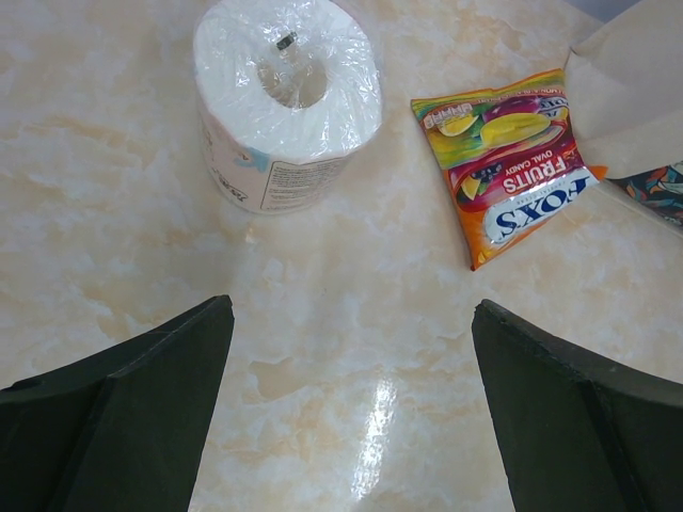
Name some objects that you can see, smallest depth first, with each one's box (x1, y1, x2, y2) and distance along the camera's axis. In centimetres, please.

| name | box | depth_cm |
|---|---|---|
| white toilet paper roll | [194, 0, 382, 213] | 22.3 |
| orange candy bag | [412, 69, 606, 270] | 32.7 |

